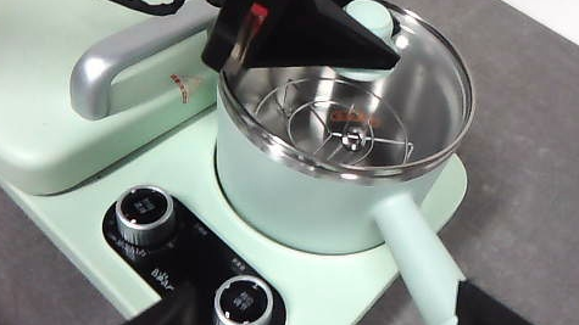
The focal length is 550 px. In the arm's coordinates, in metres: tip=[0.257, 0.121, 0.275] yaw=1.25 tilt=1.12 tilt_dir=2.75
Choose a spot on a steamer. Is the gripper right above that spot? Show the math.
Steamer: at (293, 196)
Where the gripper would land: below the image
Offset right in the image ≈ 0.000 m
Offset up in the image ≈ 0.138 m
Image right, in the arm's axes = (cos(yaw), sin(yaw)) = (cos(1.25), sin(1.25)) = (0.315, 0.949)
Image up, in the arm's axes = (-sin(yaw), cos(yaw)) = (-0.949, 0.315)
Move = offset right × image right + offset up × image up = 0.000 × (0.315, 0.949) + 0.138 × (-0.949, 0.315) = (-0.131, 0.043) m
Goal = tip + move = (0.257, 0.121) + (-0.131, 0.043) = (0.126, 0.164) m
Length of the move = √((-0.131)² + 0.043²) = 0.138 m
Lined up (within 0.02 m)? 0.138 ≥ 0.02, so no
